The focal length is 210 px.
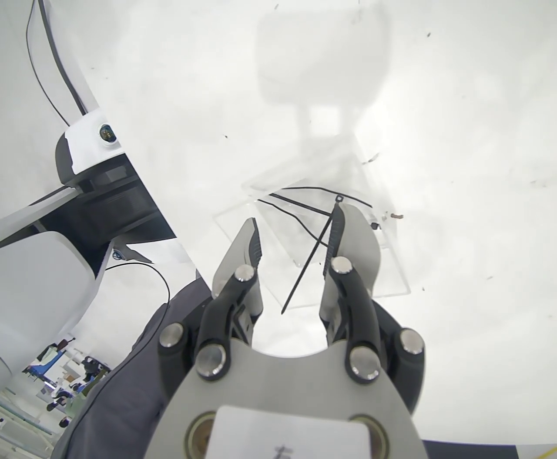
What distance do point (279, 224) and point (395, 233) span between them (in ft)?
0.285

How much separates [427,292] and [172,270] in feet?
5.061

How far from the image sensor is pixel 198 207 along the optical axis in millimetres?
185

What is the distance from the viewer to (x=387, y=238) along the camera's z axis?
155 mm

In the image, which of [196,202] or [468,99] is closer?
[468,99]

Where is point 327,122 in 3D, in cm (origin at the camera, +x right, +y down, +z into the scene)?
(2.4, -5.7, 12.5)

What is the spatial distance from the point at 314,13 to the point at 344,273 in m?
0.126

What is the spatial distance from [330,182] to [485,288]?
148mm

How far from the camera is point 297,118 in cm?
12.7

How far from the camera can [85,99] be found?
89.6 centimetres

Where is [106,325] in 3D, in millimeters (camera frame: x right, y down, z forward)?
(-2251, 1332, 2363)

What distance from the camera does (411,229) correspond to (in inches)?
5.80

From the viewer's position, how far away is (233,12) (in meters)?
0.106

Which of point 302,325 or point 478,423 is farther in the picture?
point 478,423

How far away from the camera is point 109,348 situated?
2881 millimetres

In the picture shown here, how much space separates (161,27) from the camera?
11.7 centimetres

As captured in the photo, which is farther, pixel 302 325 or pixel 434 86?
pixel 302 325
